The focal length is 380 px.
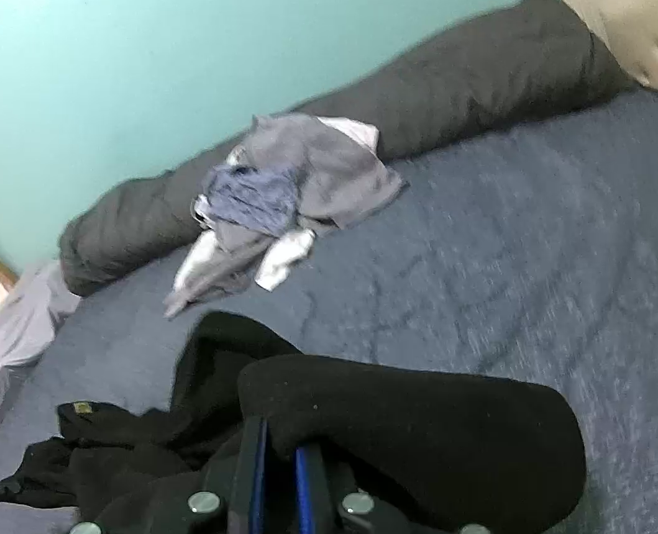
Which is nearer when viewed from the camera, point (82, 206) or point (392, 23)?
point (392, 23)

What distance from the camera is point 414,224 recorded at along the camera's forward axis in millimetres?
672

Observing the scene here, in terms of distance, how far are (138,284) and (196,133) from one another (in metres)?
0.555

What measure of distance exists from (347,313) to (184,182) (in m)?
0.723

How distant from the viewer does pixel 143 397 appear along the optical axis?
0.595m

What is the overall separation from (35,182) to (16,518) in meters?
1.420

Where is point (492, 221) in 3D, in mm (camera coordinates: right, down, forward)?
(267, -82, 585)

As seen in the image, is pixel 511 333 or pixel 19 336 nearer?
pixel 511 333

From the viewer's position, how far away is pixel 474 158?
76.9 centimetres

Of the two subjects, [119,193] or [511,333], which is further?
[119,193]

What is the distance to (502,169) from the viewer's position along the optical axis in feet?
2.278

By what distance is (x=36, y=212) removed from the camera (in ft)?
4.552

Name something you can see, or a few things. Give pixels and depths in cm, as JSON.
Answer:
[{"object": "dark rolled duvet", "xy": [435, 86], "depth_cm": 81.2}]

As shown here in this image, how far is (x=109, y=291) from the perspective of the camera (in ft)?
3.653

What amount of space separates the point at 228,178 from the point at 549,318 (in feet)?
2.375

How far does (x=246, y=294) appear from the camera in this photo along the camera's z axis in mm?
721

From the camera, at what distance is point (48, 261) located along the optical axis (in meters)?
1.417

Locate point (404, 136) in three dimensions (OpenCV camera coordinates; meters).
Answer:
(0.180, -0.306, 0.847)
